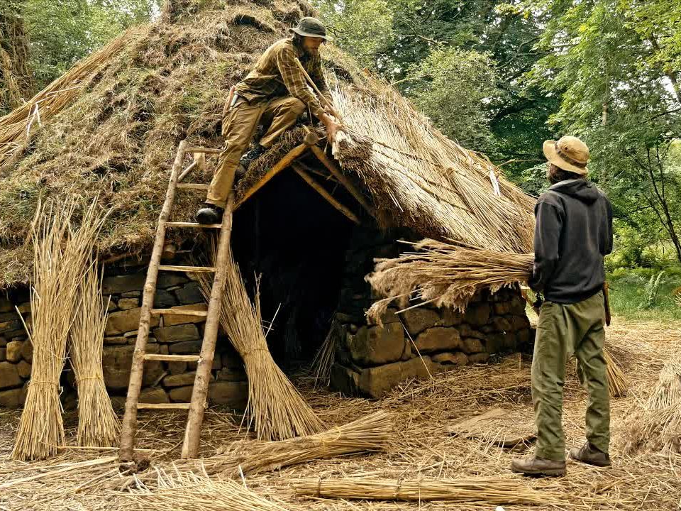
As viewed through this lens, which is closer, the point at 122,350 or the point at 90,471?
the point at 90,471

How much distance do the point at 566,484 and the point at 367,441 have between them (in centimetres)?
124

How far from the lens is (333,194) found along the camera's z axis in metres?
5.14

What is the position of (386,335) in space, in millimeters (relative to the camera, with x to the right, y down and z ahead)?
(409, 710, 4565)

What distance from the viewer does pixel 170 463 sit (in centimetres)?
323

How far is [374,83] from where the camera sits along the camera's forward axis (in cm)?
612

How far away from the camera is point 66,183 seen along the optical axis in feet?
15.1

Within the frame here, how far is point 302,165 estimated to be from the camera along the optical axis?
445 cm

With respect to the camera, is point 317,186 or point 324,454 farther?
point 317,186

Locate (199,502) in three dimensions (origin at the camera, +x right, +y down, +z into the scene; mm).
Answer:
(-688, 1210, 2532)

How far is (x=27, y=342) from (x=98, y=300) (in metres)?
0.85

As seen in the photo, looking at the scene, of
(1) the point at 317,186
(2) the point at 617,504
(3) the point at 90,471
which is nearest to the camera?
(2) the point at 617,504

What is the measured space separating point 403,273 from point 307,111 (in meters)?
2.06

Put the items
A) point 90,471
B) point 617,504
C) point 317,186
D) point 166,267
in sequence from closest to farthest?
point 617,504, point 90,471, point 166,267, point 317,186

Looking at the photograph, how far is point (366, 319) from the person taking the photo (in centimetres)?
451

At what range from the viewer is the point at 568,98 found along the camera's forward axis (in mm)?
9335

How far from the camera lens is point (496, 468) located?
2.98 metres

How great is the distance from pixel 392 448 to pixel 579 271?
1705 millimetres

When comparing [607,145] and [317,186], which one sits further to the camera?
[607,145]

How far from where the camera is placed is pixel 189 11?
6830 millimetres

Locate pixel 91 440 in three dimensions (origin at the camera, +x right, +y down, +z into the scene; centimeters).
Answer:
(-168, 125, 352)

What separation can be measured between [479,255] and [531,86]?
11.2 metres

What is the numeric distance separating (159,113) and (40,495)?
366cm
